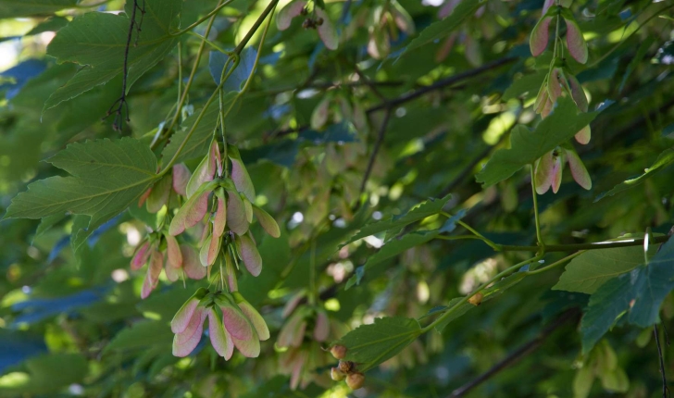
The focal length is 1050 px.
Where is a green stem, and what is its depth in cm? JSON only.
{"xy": [478, 291], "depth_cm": 59.4}
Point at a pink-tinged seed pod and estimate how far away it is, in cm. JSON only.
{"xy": [219, 336], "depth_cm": 57.7}
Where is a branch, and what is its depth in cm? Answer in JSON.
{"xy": [573, 246], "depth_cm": 60.6}
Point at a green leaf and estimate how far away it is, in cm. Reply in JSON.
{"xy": [90, 182], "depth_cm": 61.4}
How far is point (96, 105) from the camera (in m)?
0.902
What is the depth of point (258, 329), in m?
0.595
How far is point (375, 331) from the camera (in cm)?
61.1
